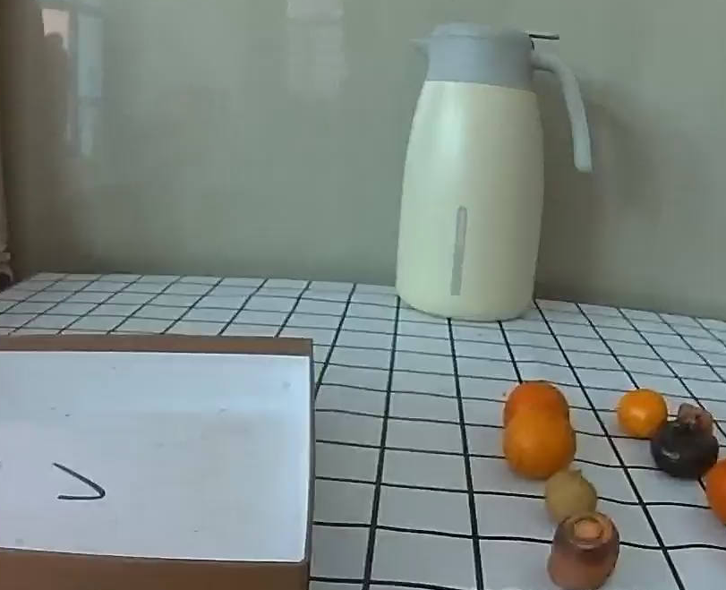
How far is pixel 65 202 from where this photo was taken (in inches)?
29.40

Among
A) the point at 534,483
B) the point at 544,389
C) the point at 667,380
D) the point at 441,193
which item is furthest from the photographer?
the point at 441,193

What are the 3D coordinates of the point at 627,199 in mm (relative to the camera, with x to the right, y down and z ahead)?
(288, -115, 695)

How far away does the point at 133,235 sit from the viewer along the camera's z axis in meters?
0.749

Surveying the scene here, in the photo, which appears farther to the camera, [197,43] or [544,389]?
[197,43]

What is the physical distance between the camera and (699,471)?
0.339 metres

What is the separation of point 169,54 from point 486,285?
431 mm

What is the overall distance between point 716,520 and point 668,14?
57.2 cm

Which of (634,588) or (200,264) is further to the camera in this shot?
(200,264)

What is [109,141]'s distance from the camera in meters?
0.727

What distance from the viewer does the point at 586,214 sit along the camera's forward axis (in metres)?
0.702

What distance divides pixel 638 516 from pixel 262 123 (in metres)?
0.560

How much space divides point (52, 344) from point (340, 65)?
446mm

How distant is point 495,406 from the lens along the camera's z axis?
42.9 centimetres

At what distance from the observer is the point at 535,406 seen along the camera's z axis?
364mm

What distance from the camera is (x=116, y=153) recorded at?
2.392 feet

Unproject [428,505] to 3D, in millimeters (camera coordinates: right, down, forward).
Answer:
(32, 101, 310)

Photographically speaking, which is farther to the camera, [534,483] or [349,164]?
[349,164]

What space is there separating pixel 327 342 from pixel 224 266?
26.3cm

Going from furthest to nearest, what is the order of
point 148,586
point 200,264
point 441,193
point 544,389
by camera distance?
point 200,264
point 441,193
point 544,389
point 148,586

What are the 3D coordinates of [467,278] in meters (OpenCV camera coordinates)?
(0.092, -0.016, 0.587)

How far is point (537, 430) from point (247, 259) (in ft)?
1.571

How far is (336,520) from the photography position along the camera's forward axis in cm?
29.4
